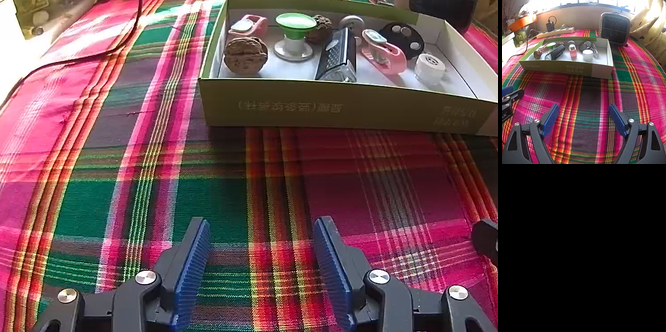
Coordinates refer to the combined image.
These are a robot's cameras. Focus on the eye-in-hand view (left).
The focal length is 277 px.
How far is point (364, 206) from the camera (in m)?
0.136
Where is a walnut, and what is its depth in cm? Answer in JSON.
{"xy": [245, 55], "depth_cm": 18.4}
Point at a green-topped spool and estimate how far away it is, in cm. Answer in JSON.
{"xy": [295, 35], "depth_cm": 20.4}
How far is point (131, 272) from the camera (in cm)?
11.2
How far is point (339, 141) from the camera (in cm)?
16.4
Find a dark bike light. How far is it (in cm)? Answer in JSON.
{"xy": [337, 57], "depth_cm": 17.5}
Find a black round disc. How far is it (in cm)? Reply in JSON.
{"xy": [403, 37], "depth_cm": 22.2}
